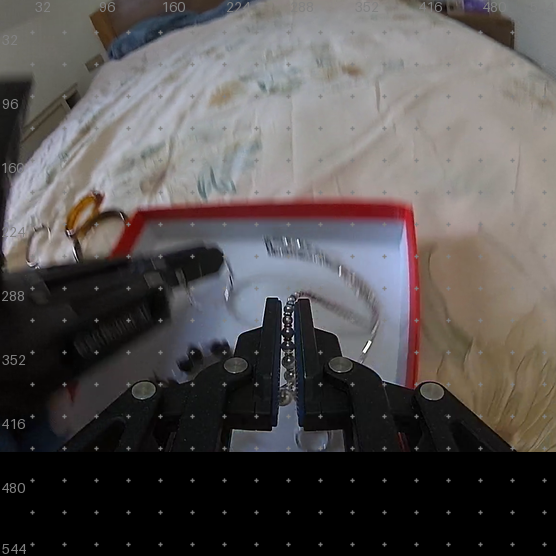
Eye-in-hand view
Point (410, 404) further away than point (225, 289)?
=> No.
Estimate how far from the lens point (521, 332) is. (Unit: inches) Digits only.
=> 4.3
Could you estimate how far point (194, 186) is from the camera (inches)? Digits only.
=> 10.8
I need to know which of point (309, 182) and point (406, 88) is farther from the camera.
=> point (406, 88)
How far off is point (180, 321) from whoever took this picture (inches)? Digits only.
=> 7.3
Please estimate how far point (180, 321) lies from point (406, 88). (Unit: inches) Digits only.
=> 12.5
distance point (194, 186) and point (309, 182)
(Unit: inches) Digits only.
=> 4.5
